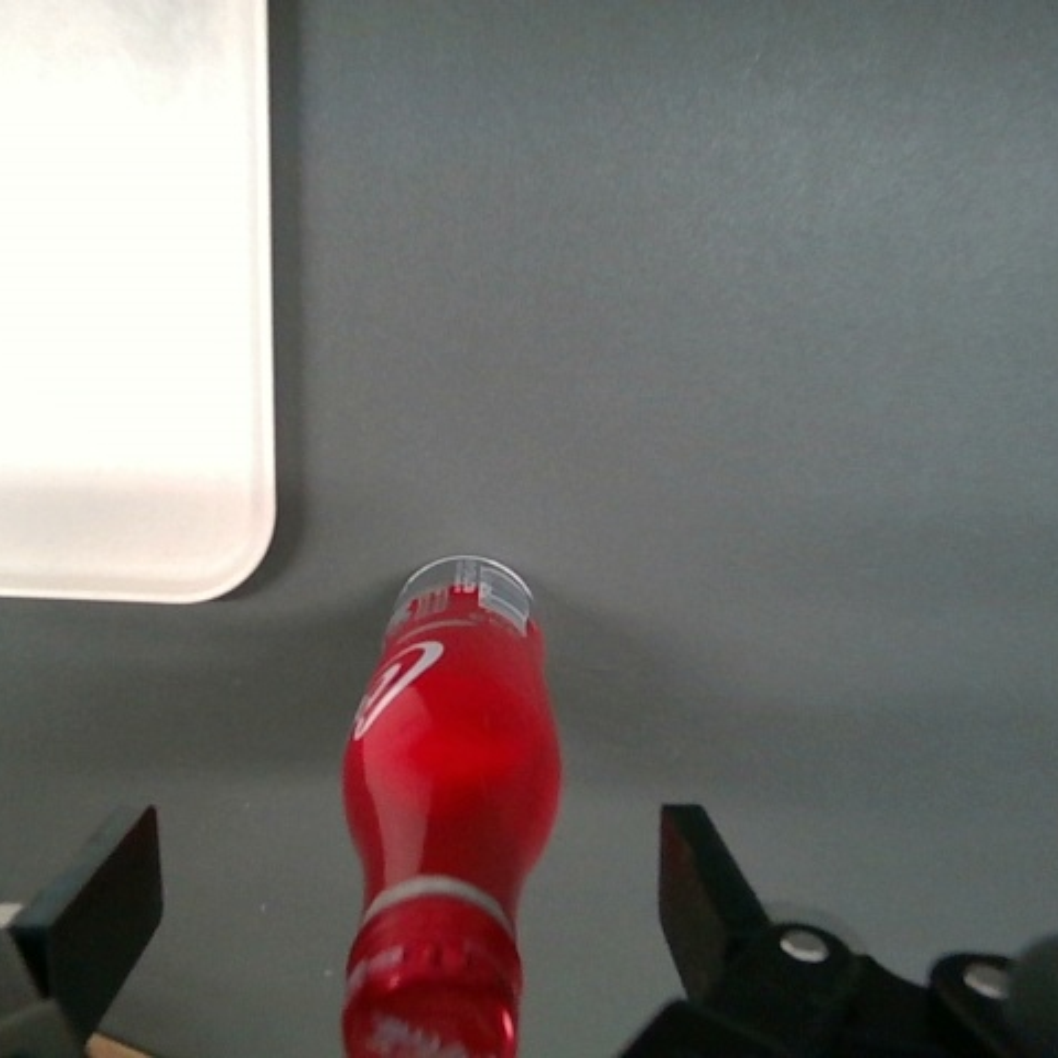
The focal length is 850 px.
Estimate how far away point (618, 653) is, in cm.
29.4
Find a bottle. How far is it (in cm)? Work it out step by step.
Pixel: (450, 754)
Opposite edges: (346, 807), (556, 809)
Apparent size = sqrt((556 - 346)^2 + (809 - 807)^2) = 210 px
Actual size ≈ 4.3 cm
Depth = focal length * actual size / apparent size = 850 * 4.3 / 210 = 17.4 cm
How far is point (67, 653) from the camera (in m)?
0.298
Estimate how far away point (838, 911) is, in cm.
31.5
